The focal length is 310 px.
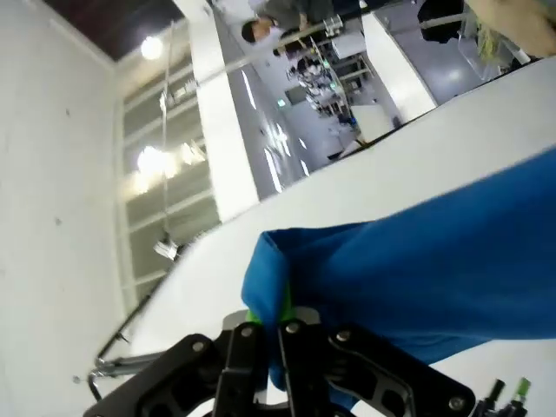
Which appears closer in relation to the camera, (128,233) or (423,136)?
(423,136)

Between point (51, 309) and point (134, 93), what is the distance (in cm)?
294.3

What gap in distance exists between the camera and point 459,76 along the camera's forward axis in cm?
196.5

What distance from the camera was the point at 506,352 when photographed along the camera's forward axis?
52.8 cm

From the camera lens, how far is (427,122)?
3.517ft

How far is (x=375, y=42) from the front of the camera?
1.86 meters

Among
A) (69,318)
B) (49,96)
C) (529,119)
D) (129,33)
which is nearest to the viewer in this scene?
(529,119)

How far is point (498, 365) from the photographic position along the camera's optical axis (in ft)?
1.72

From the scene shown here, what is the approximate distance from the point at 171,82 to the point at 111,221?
1.89 metres

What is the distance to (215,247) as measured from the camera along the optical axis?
3.529 ft

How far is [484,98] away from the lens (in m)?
1.02

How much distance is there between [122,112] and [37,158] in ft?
5.36

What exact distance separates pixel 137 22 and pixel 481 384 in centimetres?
478.9

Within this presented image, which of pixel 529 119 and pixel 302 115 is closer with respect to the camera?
pixel 529 119

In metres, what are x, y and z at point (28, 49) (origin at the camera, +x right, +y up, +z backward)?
(-2.666, 1.776, -2.241)

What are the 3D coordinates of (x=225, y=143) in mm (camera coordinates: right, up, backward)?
(-501, 693, -2946)

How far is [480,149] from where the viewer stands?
88.3cm
